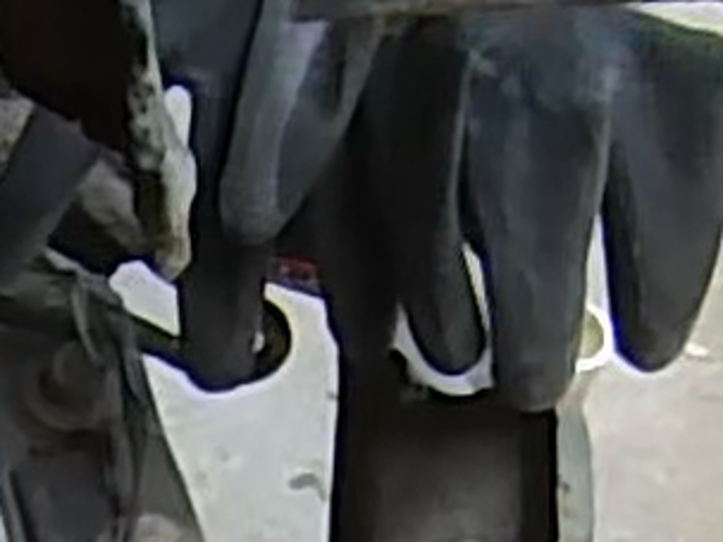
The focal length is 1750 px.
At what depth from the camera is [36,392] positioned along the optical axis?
0.566 metres

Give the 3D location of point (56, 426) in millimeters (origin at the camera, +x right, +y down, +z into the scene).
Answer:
(-99, 50, 566)

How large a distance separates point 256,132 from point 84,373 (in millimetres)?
212

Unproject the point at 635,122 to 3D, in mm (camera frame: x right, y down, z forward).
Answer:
(55, -29, 351)

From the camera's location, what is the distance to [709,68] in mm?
348

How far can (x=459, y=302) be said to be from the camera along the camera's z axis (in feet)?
1.163

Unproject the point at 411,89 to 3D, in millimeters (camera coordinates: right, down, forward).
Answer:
(10, -36, 350)

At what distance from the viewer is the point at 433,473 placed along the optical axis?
0.416m

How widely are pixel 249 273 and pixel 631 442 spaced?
1024 mm

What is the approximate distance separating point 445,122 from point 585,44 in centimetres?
3.2

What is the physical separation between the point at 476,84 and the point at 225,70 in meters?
0.057

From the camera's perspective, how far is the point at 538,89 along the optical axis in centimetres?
34.5

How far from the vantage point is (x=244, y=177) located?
1.150 feet

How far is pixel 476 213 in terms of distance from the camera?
34.5cm

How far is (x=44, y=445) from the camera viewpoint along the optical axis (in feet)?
1.866

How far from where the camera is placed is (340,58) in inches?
13.75
